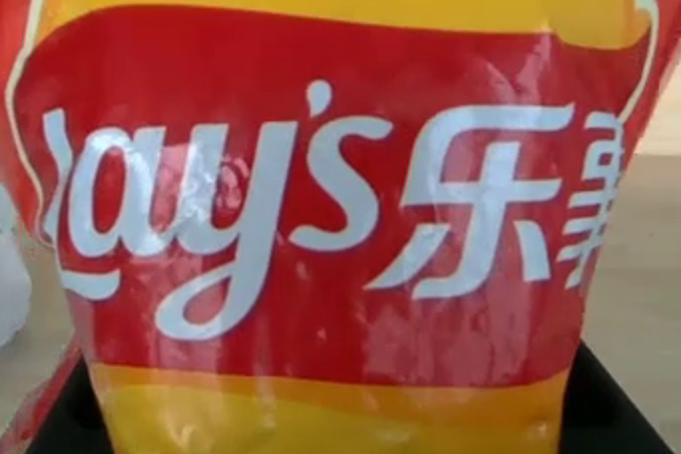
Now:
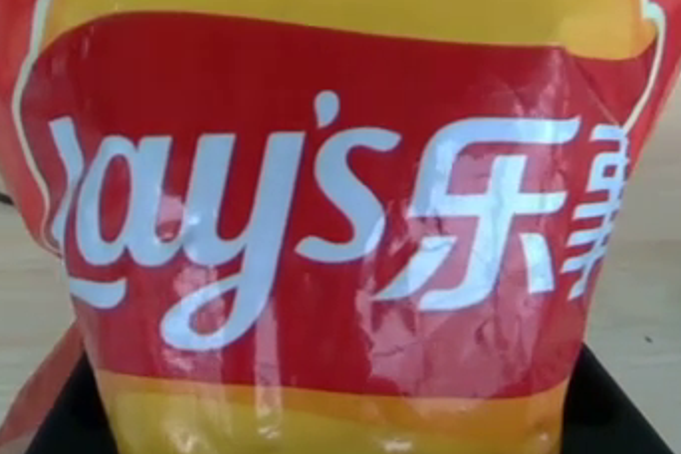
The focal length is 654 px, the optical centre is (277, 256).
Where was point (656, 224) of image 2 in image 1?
out of view
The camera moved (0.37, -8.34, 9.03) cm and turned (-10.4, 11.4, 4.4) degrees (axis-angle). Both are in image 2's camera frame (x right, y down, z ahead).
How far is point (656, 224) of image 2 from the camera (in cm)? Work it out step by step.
In image 1: out of view, so can't triangulate
Depth by eye ~ 37.3 cm
